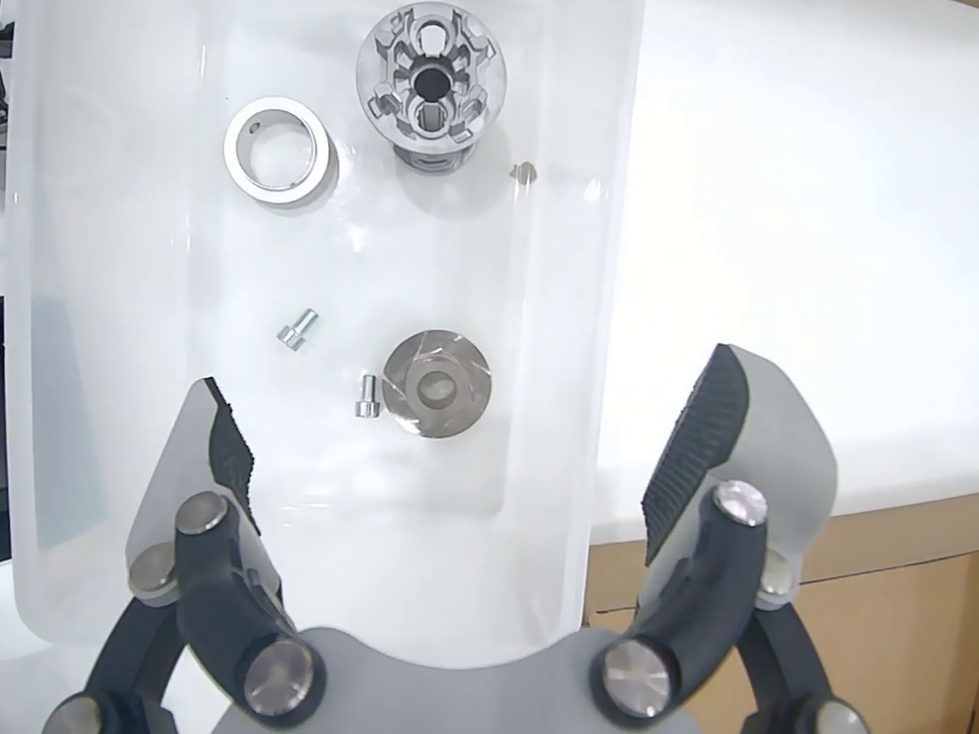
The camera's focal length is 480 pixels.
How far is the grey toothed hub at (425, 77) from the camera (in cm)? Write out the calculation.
Physical size ≈ 6.0 cm
Edges: (366, 36), (490, 124)
Apparent size = √((490 − 366)² + (124 − 36)²) = 152 px
Depth = focal length × physical size / apparent size = 480 × 6.0 / 152 = 18.9 cm
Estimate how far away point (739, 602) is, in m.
0.066
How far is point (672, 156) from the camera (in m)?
0.252
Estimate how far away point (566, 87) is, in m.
0.245
